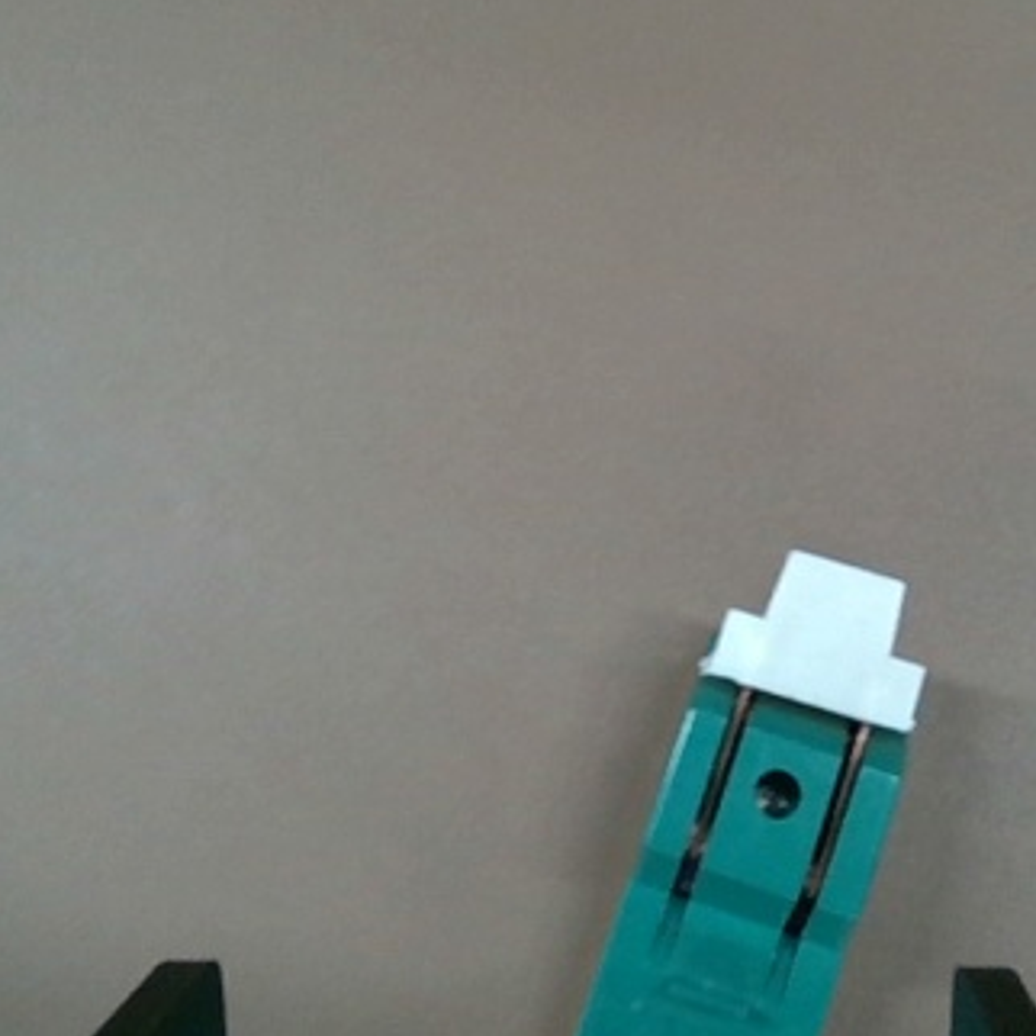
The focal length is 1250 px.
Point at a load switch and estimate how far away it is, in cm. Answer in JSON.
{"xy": [751, 989], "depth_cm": 22.9}
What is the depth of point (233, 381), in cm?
29.6
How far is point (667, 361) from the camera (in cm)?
29.3
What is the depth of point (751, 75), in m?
0.310
